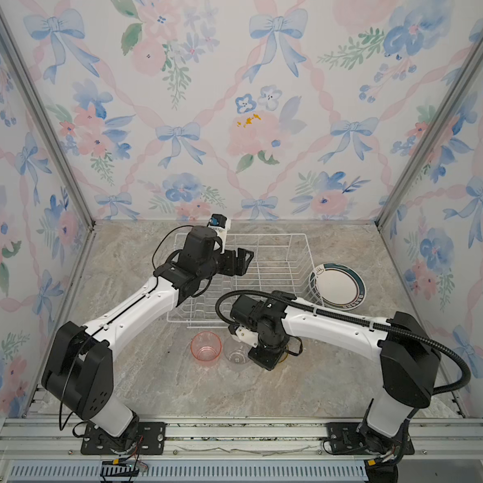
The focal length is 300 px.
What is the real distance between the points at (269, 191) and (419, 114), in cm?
51.1
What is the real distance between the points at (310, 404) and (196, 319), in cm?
39.6
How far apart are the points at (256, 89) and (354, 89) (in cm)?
28.0
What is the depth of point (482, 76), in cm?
79.7
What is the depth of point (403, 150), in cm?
102.3
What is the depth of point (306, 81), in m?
0.86
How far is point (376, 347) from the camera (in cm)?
46.9
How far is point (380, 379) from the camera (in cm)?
85.1
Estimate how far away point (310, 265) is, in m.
0.97
